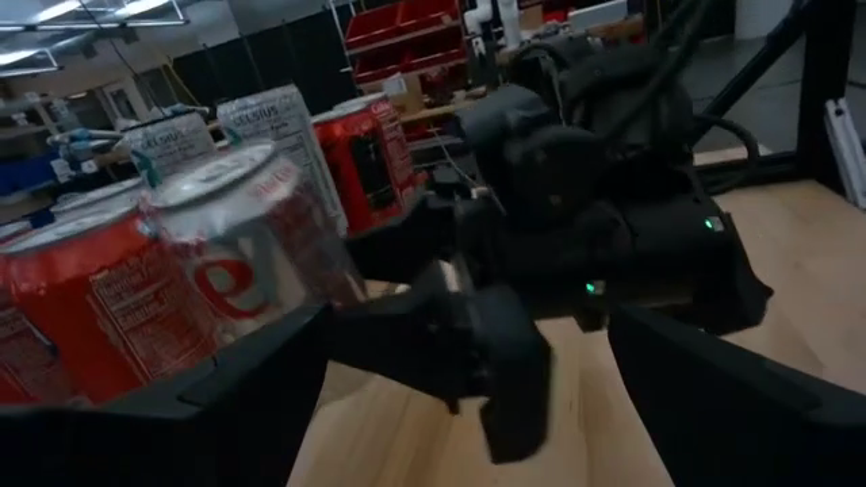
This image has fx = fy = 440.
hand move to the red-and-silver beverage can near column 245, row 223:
82 millimetres left, 8 millimetres up and 60 millimetres forward
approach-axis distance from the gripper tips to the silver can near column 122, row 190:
174 millimetres
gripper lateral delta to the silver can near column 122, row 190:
210 millimetres left
